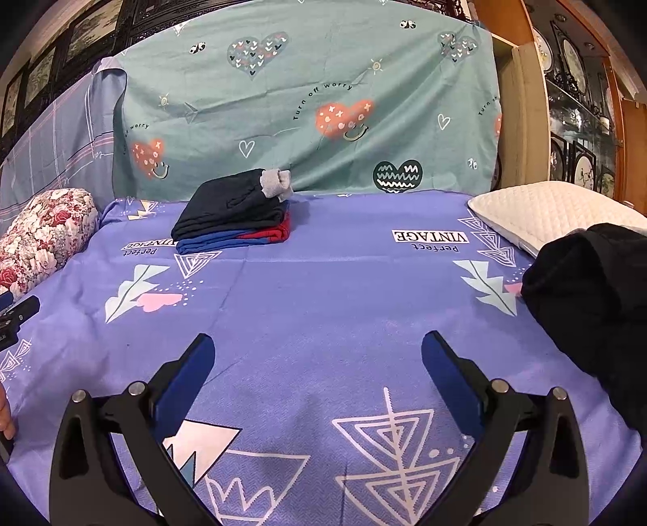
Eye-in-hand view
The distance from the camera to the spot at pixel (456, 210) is 54 centimetres.
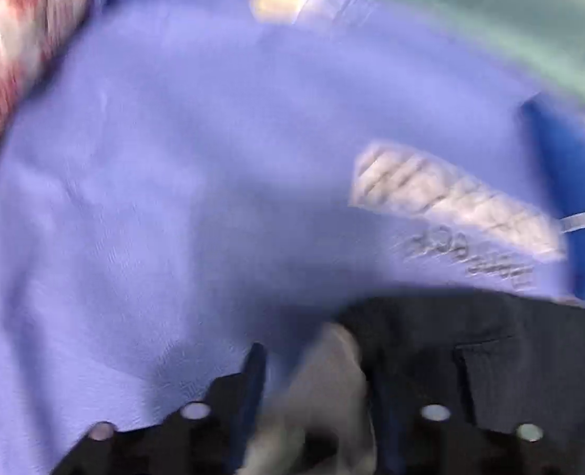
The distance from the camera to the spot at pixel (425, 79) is 23 centimetres.
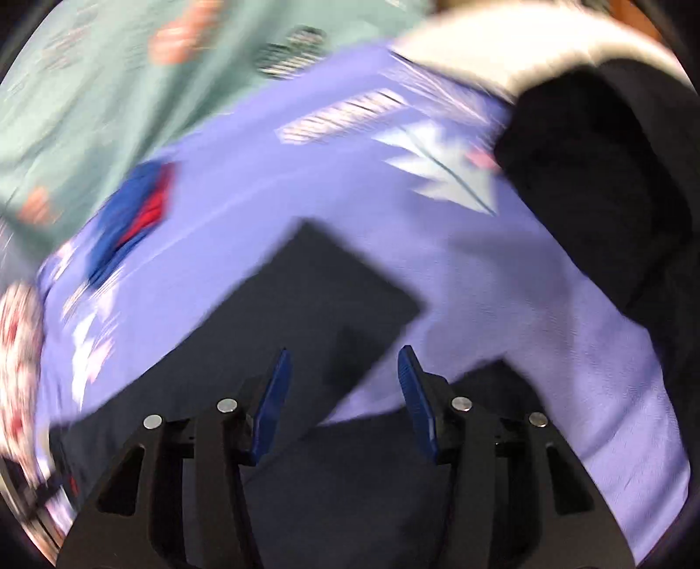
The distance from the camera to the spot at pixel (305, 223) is 24 centimetres.
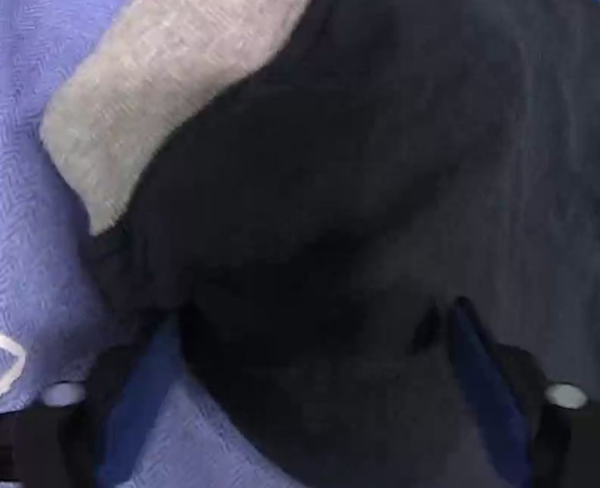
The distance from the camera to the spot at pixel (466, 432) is 14 centimetres.
